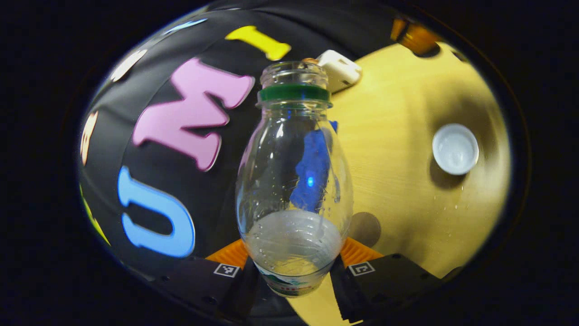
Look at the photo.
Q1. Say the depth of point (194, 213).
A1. around 13.1 in

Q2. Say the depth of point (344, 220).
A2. around 2.9 in

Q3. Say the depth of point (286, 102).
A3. around 2.6 in

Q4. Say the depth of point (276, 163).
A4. around 2.7 in

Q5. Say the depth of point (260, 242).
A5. around 2.9 in

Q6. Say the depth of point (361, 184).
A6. around 11.2 in

